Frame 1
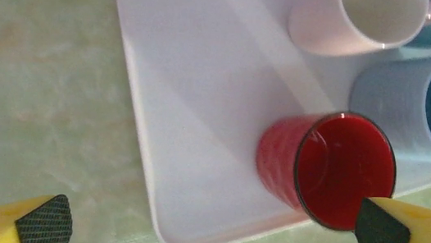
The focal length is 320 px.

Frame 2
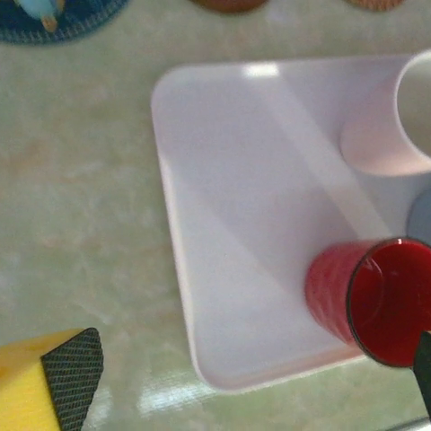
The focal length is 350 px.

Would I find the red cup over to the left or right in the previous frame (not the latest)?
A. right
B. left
A. right

